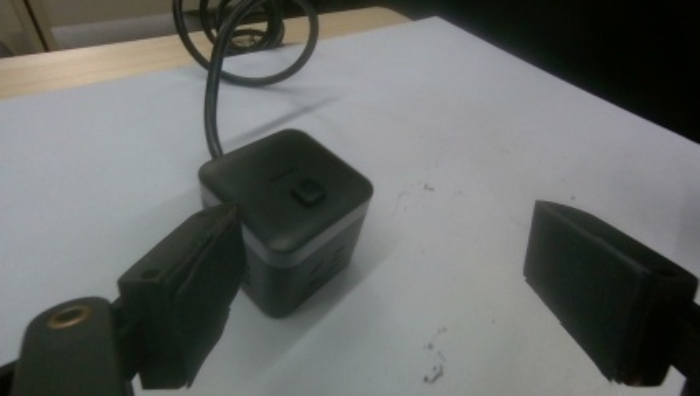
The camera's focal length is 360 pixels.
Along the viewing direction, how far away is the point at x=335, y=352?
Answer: 6.5 inches
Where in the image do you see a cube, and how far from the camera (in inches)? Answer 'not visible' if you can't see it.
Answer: x=284, y=216, 5.5 inches
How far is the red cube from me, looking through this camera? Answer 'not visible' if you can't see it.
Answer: not visible
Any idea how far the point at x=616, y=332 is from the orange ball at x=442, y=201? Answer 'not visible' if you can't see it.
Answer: not visible
